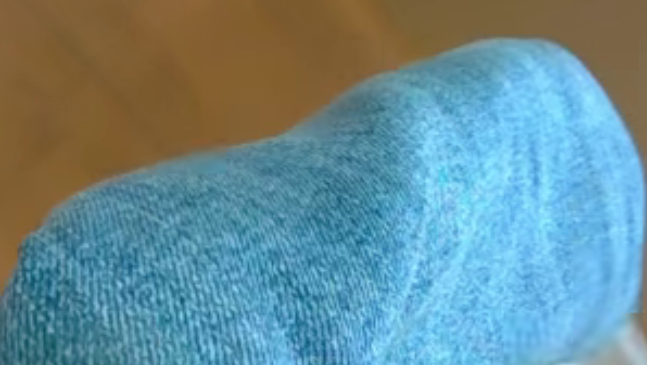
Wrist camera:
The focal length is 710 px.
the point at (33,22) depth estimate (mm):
321
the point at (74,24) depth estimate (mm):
340
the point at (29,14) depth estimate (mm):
319
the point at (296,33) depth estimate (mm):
485
